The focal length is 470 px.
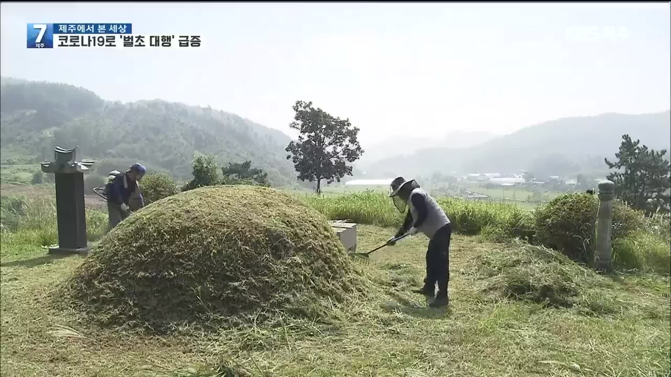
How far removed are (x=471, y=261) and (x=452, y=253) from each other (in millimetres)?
494

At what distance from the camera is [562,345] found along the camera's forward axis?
3.25m

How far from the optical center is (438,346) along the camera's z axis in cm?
317

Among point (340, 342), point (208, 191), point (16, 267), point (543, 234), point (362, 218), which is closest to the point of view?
point (340, 342)

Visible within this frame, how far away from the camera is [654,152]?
8.08m

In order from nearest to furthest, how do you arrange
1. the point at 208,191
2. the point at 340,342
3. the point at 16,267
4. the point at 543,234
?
the point at 340,342 < the point at 208,191 < the point at 16,267 < the point at 543,234

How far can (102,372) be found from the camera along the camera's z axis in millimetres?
2748

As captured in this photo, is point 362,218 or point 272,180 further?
point 362,218

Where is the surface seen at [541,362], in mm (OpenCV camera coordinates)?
(1313, 1112, 2971)

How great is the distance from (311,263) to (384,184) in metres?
3.71

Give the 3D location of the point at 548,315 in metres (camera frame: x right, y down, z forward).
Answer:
(1.78, 1.06, 3.90)

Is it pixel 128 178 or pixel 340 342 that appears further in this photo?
pixel 128 178

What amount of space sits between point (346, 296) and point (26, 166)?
499 centimetres

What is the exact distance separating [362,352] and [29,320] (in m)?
2.50

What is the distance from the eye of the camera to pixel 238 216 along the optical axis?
394 centimetres

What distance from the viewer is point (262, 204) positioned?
4.25m

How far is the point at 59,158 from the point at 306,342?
4.31 m

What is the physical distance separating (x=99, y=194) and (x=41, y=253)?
1007 mm

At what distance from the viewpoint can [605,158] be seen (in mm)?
8219

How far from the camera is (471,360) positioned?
2994 mm

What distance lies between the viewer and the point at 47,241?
6.52 m

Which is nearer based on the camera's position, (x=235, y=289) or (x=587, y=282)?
(x=235, y=289)

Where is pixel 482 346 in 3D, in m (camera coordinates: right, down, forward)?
(1.00, 1.08, 3.19)
